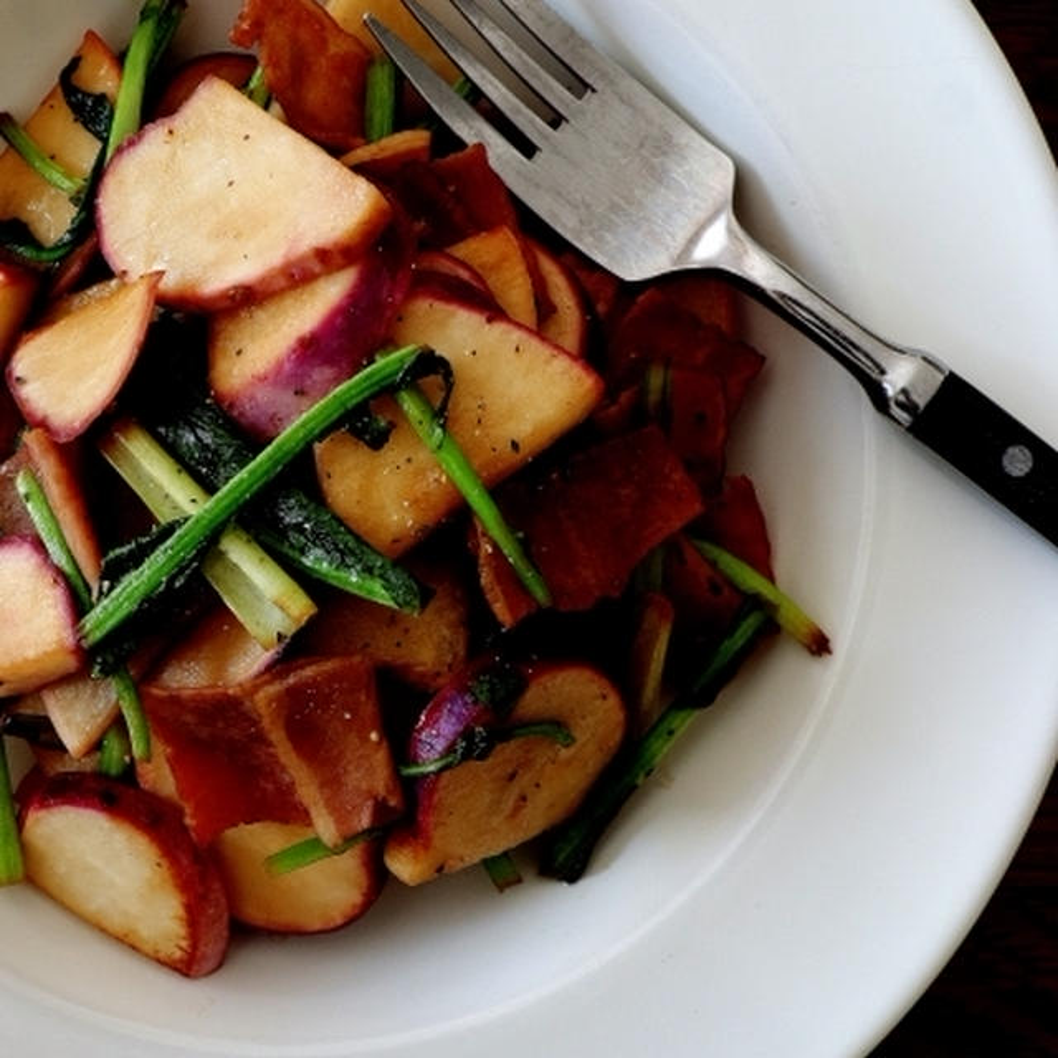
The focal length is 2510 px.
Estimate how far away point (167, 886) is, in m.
0.426
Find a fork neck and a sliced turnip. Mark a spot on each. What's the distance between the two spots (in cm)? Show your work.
Fork neck: at (822, 323), depth ≈ 40.8 cm
Sliced turnip: at (232, 205), depth ≈ 41.1 cm
Difference in the image plane ≈ 9.8 cm
Depth difference = 41.1 − 40.8 = 0.3 cm
Straight-line distance = √(difference in the image plane² + depth difference²) = √(9.8² + 0.3²) = 9.8 cm
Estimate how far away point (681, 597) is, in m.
0.436
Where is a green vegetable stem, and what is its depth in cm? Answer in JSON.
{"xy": [238, 495], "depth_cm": 40.6}
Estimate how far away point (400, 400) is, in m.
0.401
